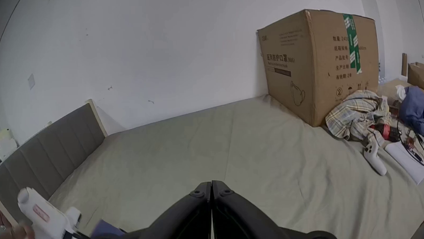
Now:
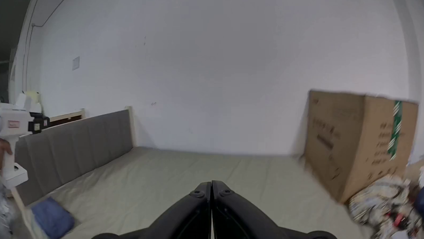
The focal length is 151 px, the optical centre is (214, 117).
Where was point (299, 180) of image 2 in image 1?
[268, 116]
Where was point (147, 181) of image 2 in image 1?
[120, 161]
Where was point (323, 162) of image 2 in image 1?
[287, 92]
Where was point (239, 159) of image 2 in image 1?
[205, 113]
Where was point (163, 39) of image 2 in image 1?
[102, 22]
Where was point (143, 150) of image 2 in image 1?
[113, 137]
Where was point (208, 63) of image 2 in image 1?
[150, 30]
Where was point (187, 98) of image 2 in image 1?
[139, 70]
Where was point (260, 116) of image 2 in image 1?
[214, 66]
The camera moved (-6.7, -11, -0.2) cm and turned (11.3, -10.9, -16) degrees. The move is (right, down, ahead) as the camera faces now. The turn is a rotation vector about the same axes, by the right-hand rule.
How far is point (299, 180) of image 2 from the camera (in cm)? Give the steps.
Same point in image 1: (268, 116)
Lens distortion: too large to triangulate
Depth by eye ≈ 71.7 cm
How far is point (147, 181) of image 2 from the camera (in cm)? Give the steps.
Same point in image 1: (120, 161)
Lens distortion: too large to triangulate
Depth by eye ≈ 75.1 cm
